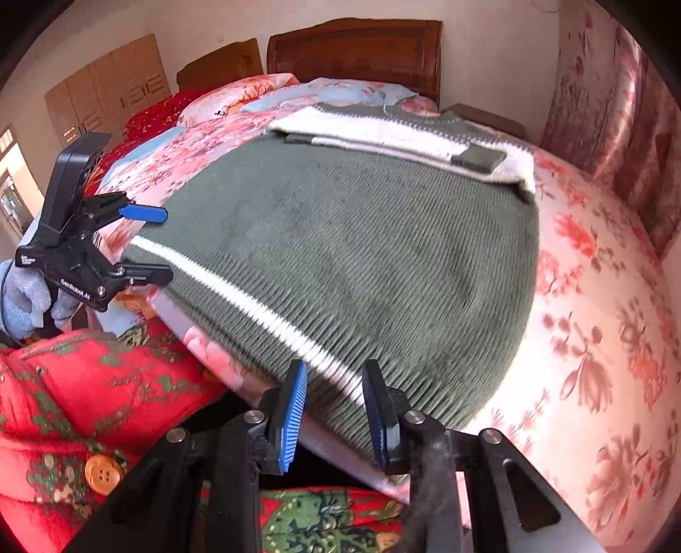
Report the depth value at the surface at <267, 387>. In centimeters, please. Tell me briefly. Looking through the camera, the surface at <267, 387> is about 13.8 cm away.
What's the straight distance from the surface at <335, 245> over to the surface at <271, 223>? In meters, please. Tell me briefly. Between the surface at <335, 245> and the surface at <271, 223>, the distance is 0.065 m.
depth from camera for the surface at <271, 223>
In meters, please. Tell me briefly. From the viewpoint of this photo, the surface at <271, 223> is 0.214 m away.
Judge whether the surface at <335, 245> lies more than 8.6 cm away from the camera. Yes.
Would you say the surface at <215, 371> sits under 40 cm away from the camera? Yes.
